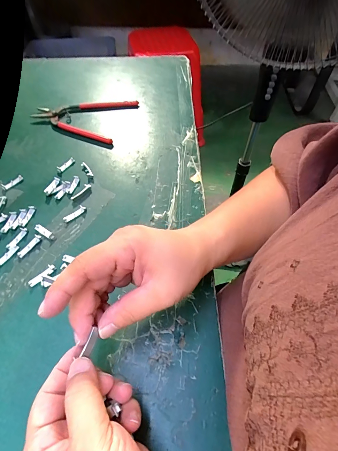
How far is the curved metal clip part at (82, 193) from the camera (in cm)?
34.9
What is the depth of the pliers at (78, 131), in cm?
44.0
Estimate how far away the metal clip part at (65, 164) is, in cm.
37.7
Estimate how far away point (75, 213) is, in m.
0.33
